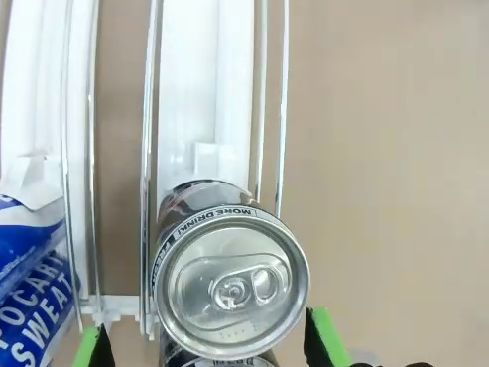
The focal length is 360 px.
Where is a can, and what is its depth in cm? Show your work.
Location: (231, 273)
Edges: (153, 262), (308, 281)
Span in pixels = sqrt((308 - 153)**2 + (281 - 262)**2) = 156 px
Real span ~ 5.5 cm
Distance from the camera = focal length * real span / span in pixels = 360 * 5.5 / 156 = 12.7 cm
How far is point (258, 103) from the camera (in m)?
0.249
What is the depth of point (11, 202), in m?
0.176
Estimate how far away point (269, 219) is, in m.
0.119
